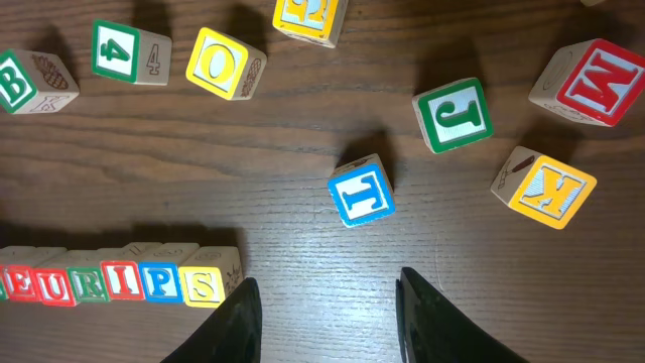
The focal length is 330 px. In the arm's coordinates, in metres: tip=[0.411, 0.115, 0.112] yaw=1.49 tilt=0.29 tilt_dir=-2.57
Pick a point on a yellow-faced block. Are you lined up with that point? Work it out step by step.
Yellow-faced block: at (227, 64)
Going straight down, the gripper lands at: (348, 211)
Gap right in the image ≈ -0.067 m
Gap up in the image ≈ 0.079 m
Image right, in the arm's axes = (cos(yaw), sin(yaw)) = (cos(1.49), sin(1.49)) = (0.081, 0.997)
Image up, in the arm's axes = (-sin(yaw), cos(yaw)) = (-0.997, 0.081)
Move = gap right × image right + gap up × image up = -0.067 × (0.081, 0.997) + 0.079 × (-0.997, 0.081) = (-0.084, -0.060) m
Target = tip + move = (0.411, 0.115) + (-0.084, -0.060) = (0.327, 0.055) m
Distance to move = √((-0.084)² + (-0.060)²) = 0.103 m
Lined up (within 0.02 m)? 0.103 ≥ 0.02, so no
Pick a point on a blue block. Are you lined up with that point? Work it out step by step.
Blue block: at (159, 272)
Going straight down, the gripper lands at: (348, 211)
Gap right in the image ≈ -0.124 m
Gap up in the image ≈ -0.051 m
Image right, in the arm's axes = (cos(yaw), sin(yaw)) = (cos(1.49), sin(1.49)) = (0.081, 0.997)
Image up, in the arm's axes = (-sin(yaw), cos(yaw)) = (-0.997, 0.081)
Move = gap right × image right + gap up × image up = -0.124 × (0.081, 0.997) + (-0.051) × (-0.997, 0.081) = (0.041, -0.128) m
Target = tip + move = (0.411, 0.115) + (0.041, -0.128) = (0.452, -0.013) m
Distance to move = √(0.041² + (-0.128)²) = 0.134 m
Lined up (within 0.02 m)? 0.134 ≥ 0.02, so no
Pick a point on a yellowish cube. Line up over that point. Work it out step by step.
Yellowish cube: at (542, 188)
Going straight down, the gripper lands at: (348, 211)
Gap right in the image ≈ 0.096 m
Gap up in the image ≈ 0.018 m
Image right, in the arm's axes = (cos(yaw), sin(yaw)) = (cos(1.49), sin(1.49)) = (0.081, 0.997)
Image up, in the arm's axes = (-sin(yaw), cos(yaw)) = (-0.997, 0.081)
Move = gap right × image right + gap up × image up = 0.096 × (0.081, 0.997) + 0.018 × (-0.997, 0.081) = (-0.010, 0.097) m
Target = tip + move = (0.411, 0.115) + (-0.010, 0.097) = (0.401, 0.212) m
Distance to move = √((-0.010)² + 0.097²) = 0.098 m
Lined up before moving (within 0.02 m)? 0.098 ≥ 0.02, so no
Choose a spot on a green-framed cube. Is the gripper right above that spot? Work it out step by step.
Green-framed cube: at (450, 109)
Going straight down, the gripper lands at: (348, 211)
Gap right in the image ≈ 0.049 m
Gap up in the image ≈ 0.055 m
Image right, in the arm's axes = (cos(yaw), sin(yaw)) = (cos(1.49), sin(1.49)) = (0.081, 0.997)
Image up, in the arm's axes = (-sin(yaw), cos(yaw)) = (-0.997, 0.081)
Move = gap right × image right + gap up × image up = 0.049 × (0.081, 0.997) + 0.055 × (-0.997, 0.081) = (-0.051, 0.053) m
Target = tip + move = (0.411, 0.115) + (-0.051, 0.053) = (0.360, 0.168) m
Distance to move = √((-0.051)² + 0.053²) = 0.074 m
Lined up (within 0.02 m)? 0.074 ≥ 0.02, so no
